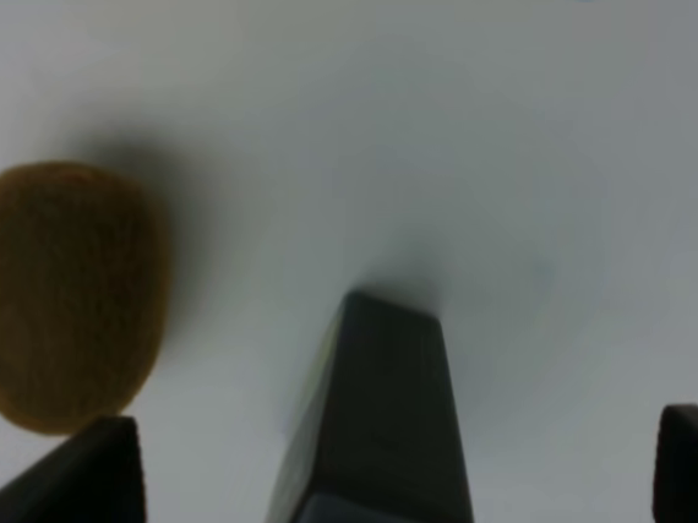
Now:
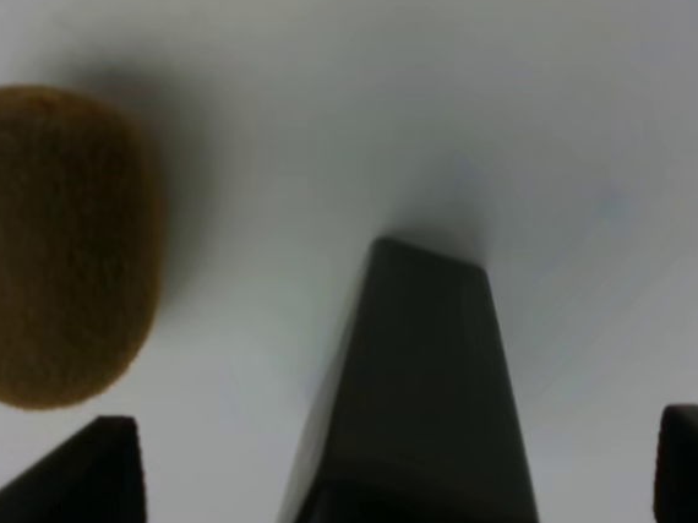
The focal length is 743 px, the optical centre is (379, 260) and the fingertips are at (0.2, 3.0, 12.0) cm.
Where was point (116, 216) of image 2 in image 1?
[137, 273]
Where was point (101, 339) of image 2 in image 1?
[116, 376]
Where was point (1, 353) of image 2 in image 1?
[33, 385]
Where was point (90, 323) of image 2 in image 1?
[108, 362]
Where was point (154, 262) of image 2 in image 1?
[163, 310]
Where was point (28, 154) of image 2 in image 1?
[69, 223]
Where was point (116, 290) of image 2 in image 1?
[133, 335]
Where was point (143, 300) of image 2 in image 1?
[151, 341]
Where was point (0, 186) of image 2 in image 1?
[45, 249]
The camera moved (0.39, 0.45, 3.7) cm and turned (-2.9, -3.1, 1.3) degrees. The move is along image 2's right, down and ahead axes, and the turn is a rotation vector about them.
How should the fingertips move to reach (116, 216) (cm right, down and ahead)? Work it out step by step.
Match in image 1: (137, 273)
Lens distortion: small
With the camera's turn undone = (137, 273) rotated by (2.9, 3.1, -1.3) degrees = (181, 240)
Shift in x = 181 - 116 = 65 px
Pixels from centre = 181 - 379 = -198 px
Depth = (focal length × move right - pixels from centre × move ahead) / shift = (743 × 0.39 - (-198) × 3.7) / 65 = (289.77 - (-732.6)) / 65 = 1022.37 / 65 = 15.7 cm
Right of the camera = (x - centre x) × depth / focal length = (116 - 379) × 15.7 / 743 = -5.6 cm
Down from the camera = (y - centre y) × depth / focal length = (216 - 260) × 15.7 / 743 = -0.9 cm
Offset = (right, down, depth) - fingertips = (-5.6, -0.9, 15.7) - (0.2, 3.0, 12.0) = (-5.8, -3.9, 3.7) cm
Would the fingertips close on that exact spot? no
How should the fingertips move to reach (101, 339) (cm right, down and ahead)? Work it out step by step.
Match in image 1: (116, 376)
Lens distortion: small
With the camera's turn undone = (116, 376) rotated by (2.9, 3.1, -1.3) degrees = (164, 341)
Shift in x = 164 - 101 = 63 px
Pixels from centre = 164 - 379 = -215 px
Depth = (focal length × move right - pixels from centre × move ahead) / shift = (743 × 0.39 - (-215) × 3.7) / 63 = (289.77 - (-795.5)) / 63 = 1085.27 / 63 = 17.2 cm
Right of the camera = (x - centre x) × depth / focal length = (101 - 379) × 17.2 / 743 = -6.4 cm
Down from the camera = (y - centre y) × depth / focal length = (339 - 260) × 17.2 / 743 = 1.8 cm
Offset = (right, down, depth) - fingertips = (-6.4, 1.8, 17.2) - (0.2, 3.0, 12.0) = (-6.6, -1.2, 5.2) cm
Would the fingertips close on that exact spot? no
